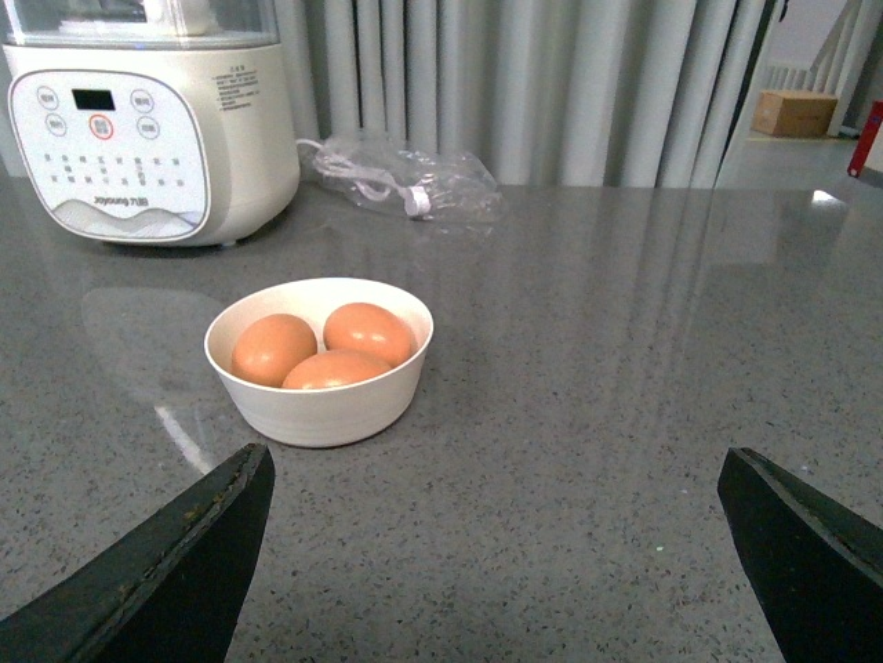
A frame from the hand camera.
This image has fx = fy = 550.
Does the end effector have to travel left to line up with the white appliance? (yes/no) yes
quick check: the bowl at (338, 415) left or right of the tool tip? left
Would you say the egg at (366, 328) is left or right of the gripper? left
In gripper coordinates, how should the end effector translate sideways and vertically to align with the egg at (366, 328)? left 51 millimeters, down 78 millimeters
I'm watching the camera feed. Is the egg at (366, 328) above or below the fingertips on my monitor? above
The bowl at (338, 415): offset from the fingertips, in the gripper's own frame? left 57 millimeters, down 91 millimeters, forward 130 millimeters
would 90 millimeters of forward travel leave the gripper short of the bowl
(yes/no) yes
